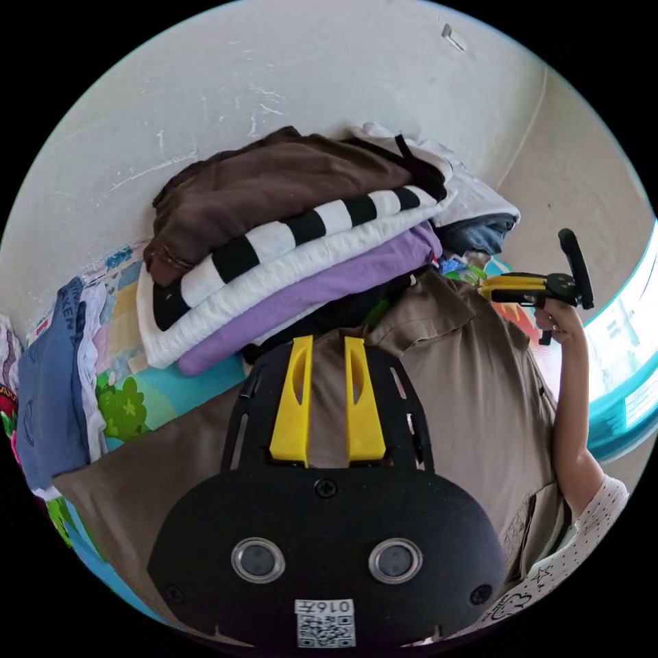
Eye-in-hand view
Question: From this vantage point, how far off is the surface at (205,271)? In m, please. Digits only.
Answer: 0.139

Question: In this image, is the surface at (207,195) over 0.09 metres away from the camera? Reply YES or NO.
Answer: YES

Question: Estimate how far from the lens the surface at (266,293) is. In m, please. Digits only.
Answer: 0.177

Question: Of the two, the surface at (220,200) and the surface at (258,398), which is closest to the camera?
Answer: surface at (258,398)

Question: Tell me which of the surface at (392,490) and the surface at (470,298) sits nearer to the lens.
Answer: surface at (392,490)

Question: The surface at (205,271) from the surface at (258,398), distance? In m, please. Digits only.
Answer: 0.126

